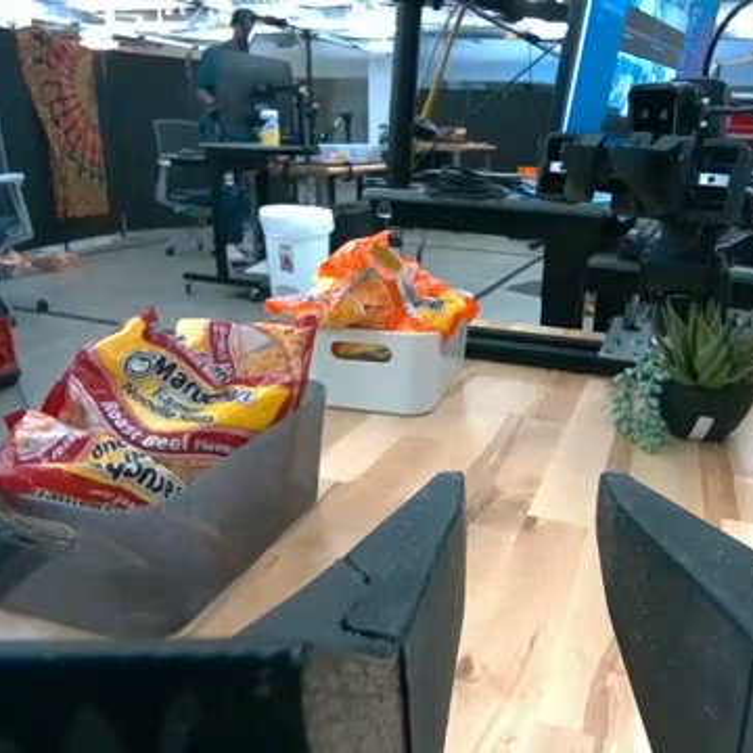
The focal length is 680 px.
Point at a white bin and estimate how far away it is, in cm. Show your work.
Position in the image: (398, 385)
Endpoints: (389, 333), (391, 413)
Apparent size = sqrt((391 - 389)^2 + (413 - 333)^2) = 80 px
Actual size: about 7.5 cm
Depth = focal length * actual size / apparent size = 680 * 7.5 / 80 = 63.8 cm
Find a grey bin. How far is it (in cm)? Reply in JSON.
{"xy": [111, 572], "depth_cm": 31.6}
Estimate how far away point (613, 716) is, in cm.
30.9
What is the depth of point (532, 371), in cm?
75.8
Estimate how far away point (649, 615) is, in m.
0.082
